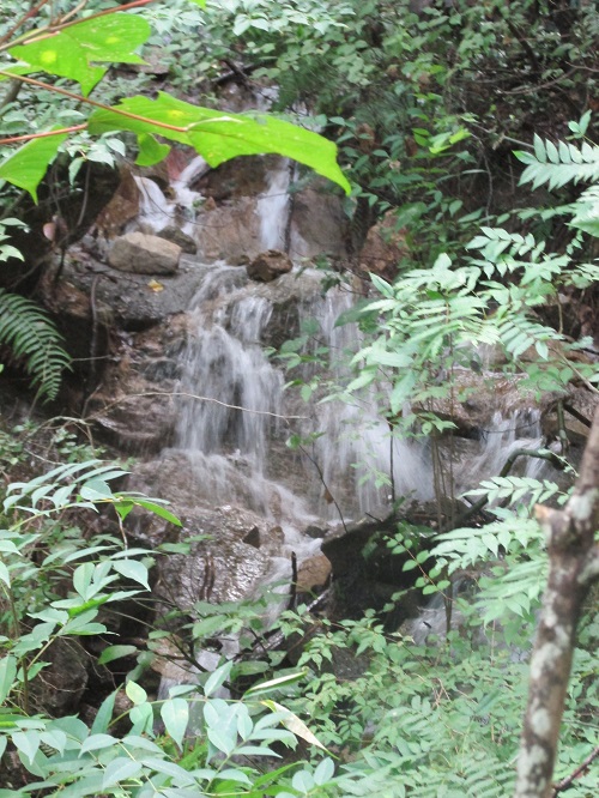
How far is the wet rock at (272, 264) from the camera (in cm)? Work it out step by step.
Endpoints: (247, 266), (292, 266)
Real size ~ 19.6 cm
Size in the image = 292 - 247 = 45 px
Focal length ~ 2710 px
Depth = focal length * real size / size in the image = 2710 * 19.6 / 45 = 1180.4 cm
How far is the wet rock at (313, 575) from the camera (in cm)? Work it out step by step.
Endpoints: (314, 553), (314, 590)
Real size ~ 13.9 cm
Size in the image = 590 - 553 = 37 px
Depth = focal length * real size / size in the image = 2710 * 13.9 / 37 = 1018.1 cm
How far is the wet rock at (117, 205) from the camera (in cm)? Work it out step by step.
Endpoints: (132, 173), (99, 236)
Real size ~ 31.7 cm
Size in the image = sqrt((132 - 99)**2 + (236 - 173)**2) = 71 px
Depth = focal length * real size / size in the image = 2710 * 31.7 / 71 = 1210.0 cm
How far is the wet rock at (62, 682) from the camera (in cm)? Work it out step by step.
Endpoints: (59, 638), (59, 716)
Real size ~ 27.4 cm
Size in the image = 716 - 638 = 78 px
Depth = focal length * real size / size in the image = 2710 * 27.4 / 78 = 952.0 cm
